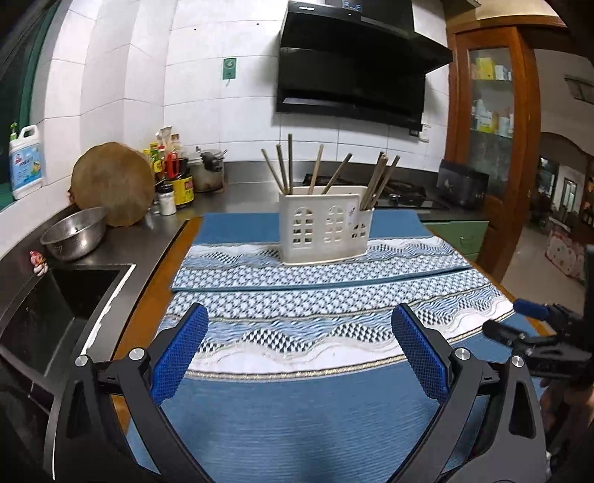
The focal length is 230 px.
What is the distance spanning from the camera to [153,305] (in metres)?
0.33

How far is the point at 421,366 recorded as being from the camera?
2.84 inches

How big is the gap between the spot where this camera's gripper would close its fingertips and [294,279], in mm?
285

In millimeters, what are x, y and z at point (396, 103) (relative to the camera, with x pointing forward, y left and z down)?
(1074, -565, -800)

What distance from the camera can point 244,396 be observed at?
21.2 cm

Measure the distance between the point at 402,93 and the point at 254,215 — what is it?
1.15m

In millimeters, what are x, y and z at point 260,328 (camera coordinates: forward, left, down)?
(309, 57, 127)

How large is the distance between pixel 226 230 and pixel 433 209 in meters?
0.94

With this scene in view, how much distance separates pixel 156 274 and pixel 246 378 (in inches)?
12.24

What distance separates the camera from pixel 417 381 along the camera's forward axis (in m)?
0.22

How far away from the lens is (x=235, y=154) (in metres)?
1.15

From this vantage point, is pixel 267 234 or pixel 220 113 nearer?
pixel 267 234

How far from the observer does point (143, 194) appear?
61.9 centimetres

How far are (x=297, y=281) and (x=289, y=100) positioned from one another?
100.6 cm

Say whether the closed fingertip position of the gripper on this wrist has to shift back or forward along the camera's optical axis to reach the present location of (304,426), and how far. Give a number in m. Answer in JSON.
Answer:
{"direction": "forward", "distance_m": 0.053}

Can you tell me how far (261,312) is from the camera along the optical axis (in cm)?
34.1

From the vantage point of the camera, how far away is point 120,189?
0.58 meters

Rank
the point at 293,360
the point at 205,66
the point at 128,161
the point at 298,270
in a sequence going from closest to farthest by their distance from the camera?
the point at 293,360 < the point at 298,270 < the point at 128,161 < the point at 205,66

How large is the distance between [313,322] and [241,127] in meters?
1.10

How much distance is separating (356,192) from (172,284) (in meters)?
0.42

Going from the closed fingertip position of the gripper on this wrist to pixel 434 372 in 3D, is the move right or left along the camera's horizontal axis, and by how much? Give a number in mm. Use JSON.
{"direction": "right", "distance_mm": 49}

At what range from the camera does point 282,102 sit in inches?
40.07

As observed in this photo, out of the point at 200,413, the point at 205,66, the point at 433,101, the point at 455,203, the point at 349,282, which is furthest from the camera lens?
the point at 433,101

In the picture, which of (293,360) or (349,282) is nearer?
(293,360)

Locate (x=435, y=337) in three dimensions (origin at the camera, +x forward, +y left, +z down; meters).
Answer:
(0.075, -0.055, 0.039)

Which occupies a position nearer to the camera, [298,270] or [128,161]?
[298,270]

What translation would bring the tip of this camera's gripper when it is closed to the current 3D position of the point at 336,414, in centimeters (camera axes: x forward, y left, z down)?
(6.6, -4.1, 15.6)
